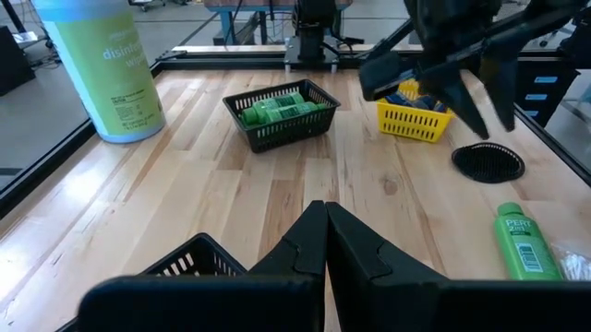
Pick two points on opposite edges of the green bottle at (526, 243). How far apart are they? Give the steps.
Real size ≈ 4.3 cm
Endpoints: (503, 255), (542, 236)
Apparent size = √((542 − 503)² + (255 − 236)²) = 43 px
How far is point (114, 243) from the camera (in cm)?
32.6
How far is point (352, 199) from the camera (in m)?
0.368
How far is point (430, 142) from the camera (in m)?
0.457
